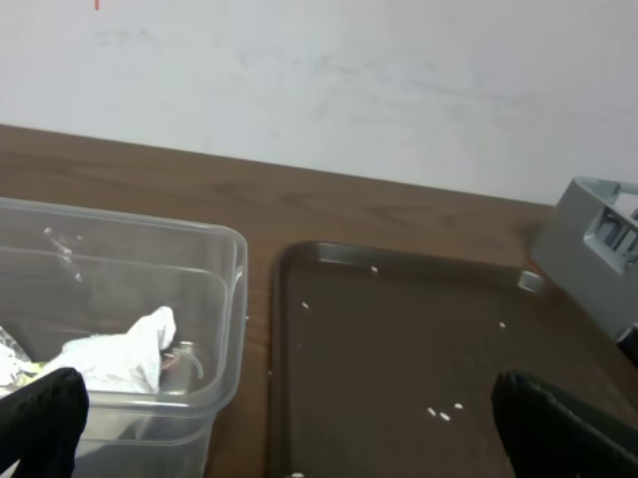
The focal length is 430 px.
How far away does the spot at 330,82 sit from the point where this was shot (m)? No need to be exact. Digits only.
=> 0.55
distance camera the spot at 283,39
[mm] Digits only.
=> 520
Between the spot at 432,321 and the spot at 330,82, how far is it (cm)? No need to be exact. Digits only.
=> 33
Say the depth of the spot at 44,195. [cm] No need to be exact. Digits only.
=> 43
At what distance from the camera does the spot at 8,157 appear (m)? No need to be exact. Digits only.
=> 0.48
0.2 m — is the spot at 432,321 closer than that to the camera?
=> no
